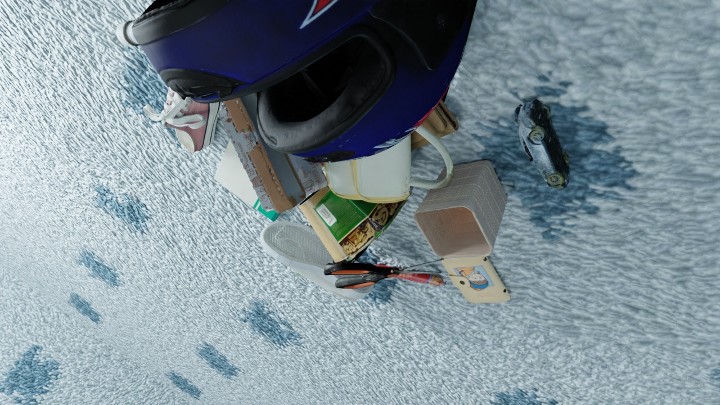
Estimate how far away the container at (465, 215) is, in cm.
72.0
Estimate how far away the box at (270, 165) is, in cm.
68.9
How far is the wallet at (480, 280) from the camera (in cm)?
88.1
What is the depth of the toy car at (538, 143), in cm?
63.5
